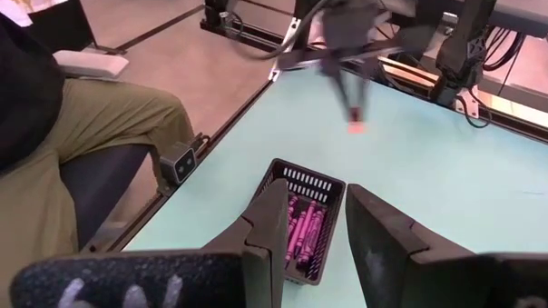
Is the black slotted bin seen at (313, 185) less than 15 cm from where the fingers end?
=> Nope.
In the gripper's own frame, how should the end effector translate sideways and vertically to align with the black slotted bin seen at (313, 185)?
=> Right 1.6 cm / down 15.3 cm.
